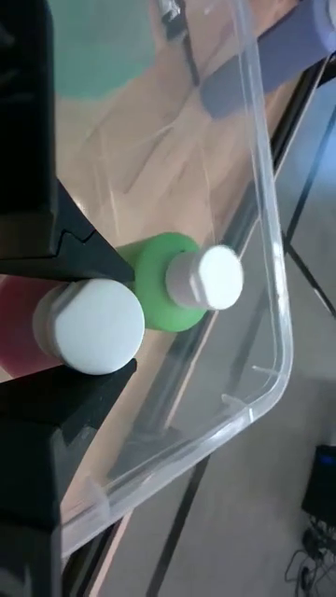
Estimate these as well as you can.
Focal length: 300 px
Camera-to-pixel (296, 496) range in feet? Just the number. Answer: 6.9
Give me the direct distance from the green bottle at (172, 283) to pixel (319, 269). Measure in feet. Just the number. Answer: 8.2
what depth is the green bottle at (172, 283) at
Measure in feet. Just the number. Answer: 0.4
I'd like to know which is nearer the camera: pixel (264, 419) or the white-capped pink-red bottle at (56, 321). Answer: white-capped pink-red bottle at (56, 321)
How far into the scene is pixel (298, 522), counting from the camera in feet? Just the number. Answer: 6.9
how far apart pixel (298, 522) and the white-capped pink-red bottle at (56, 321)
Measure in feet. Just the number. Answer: 9.0
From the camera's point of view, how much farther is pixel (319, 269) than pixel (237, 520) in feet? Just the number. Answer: 2.0
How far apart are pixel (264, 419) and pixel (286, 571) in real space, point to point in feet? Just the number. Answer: 3.6
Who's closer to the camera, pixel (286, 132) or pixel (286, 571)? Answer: pixel (286, 132)
